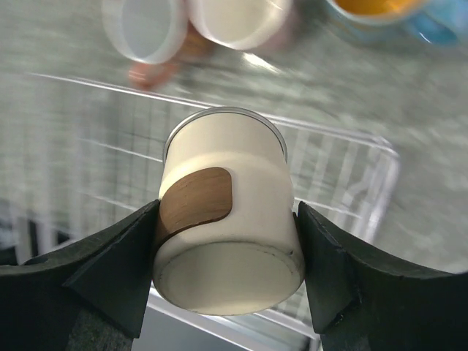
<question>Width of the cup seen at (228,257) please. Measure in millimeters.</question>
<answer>I'd say 56 millimeters.</answer>
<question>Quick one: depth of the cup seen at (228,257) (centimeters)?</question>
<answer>Looks like 11 centimeters.</answer>
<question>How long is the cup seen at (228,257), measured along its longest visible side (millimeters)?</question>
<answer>Somewhere around 103 millimeters.</answer>
